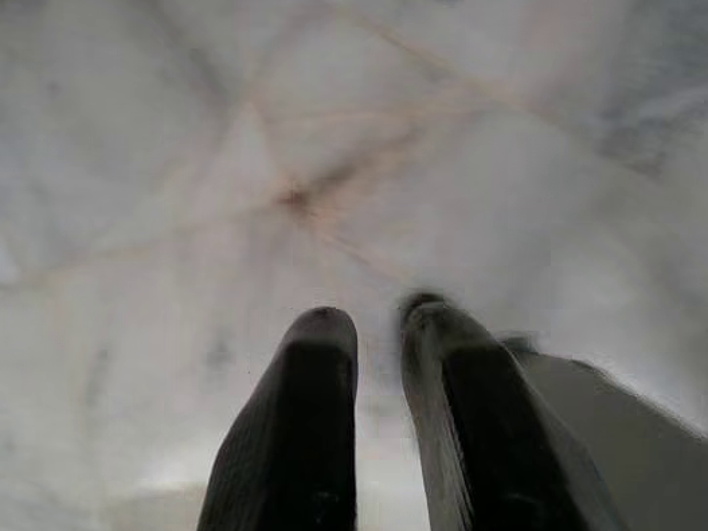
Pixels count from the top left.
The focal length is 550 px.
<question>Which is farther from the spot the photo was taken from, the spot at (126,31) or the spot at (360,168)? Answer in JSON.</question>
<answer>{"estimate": "spot at (126,31)"}</answer>
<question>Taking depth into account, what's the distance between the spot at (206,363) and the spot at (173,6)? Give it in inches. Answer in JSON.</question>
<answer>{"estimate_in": 19.9}</answer>
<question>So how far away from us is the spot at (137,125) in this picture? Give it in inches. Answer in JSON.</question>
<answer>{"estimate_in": 30.0}</answer>
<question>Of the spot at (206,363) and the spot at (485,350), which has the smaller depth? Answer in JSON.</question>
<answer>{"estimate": "spot at (485,350)"}</answer>
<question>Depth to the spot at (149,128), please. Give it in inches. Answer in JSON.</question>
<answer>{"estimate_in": 29.6}</answer>
